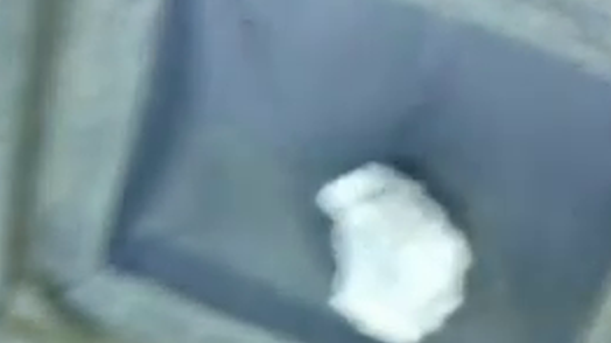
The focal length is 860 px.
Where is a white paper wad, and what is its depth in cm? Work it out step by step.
Position in the image: (397, 255)
Endpoints: (320, 190), (448, 319)
Apparent span = √((448 - 320)² + (319 - 190)²) = 182 px
Actual span ≈ 7.3 cm
Depth = focal length · actual span / apparent span = 860 · 7.3 / 182 = 34.5 cm
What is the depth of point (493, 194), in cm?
31.7
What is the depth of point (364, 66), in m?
0.321
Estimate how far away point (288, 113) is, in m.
0.338
